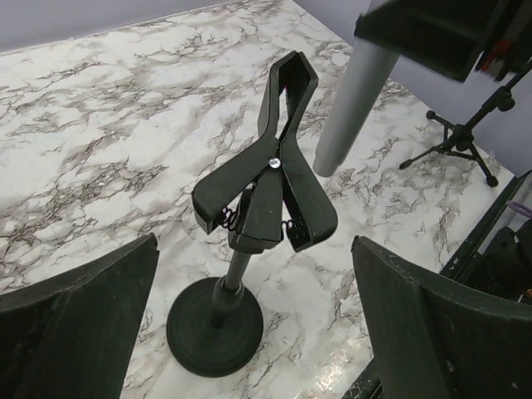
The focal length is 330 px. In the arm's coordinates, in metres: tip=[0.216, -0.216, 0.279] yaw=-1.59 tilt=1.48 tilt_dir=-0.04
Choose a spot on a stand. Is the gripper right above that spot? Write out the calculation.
Stand: pixel (214, 326)
Where the gripper would land: (254, 244)
Offset right in the image ~ 0.001 m
Offset up in the image ~ 0.021 m, after correcting for the viewing angle (in raw pixels, the point is below the landing spot)
Image right, in the arm's axes = (cos(yaw), sin(yaw)) = (cos(-1.59), sin(-1.59)) = (-0.019, -1.000)
Image up, in the arm's axes = (-sin(yaw), cos(yaw)) = (1.000, -0.019)
Move = offset right * image right + offset up * image up = 0.001 * (-0.019, -1.000) + 0.021 * (1.000, -0.019) = (0.021, -0.001) m
Target = tip + move = (0.216, -0.216) + (0.021, -0.001) = (0.237, -0.217) m
Length of the move = sqrt(0.021**2 + (-0.001)**2) = 0.021 m
Lined up (within 0.02 m)? 0.021 >= 0.02, so no
